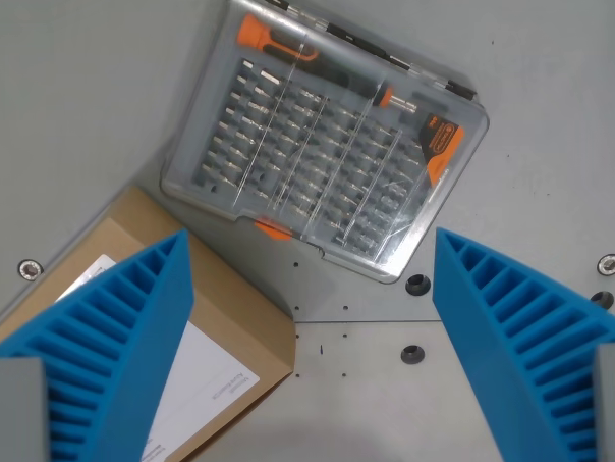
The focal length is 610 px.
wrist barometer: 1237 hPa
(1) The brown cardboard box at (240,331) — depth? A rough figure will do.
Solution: 388 millimeters
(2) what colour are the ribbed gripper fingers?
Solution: Blue
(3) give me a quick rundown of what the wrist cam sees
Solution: A clear plastic case holding a screwdriver and rows of bits lies on a grey surface with small holes and bolts in it. A cardboard box with a white label is at the lower left. Two ribbed gripper fingers come in from the left and right edges.
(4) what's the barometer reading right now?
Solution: The wrist barometer reads 1237 hPa.
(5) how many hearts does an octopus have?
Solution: Three
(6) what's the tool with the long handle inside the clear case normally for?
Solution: Turning screws
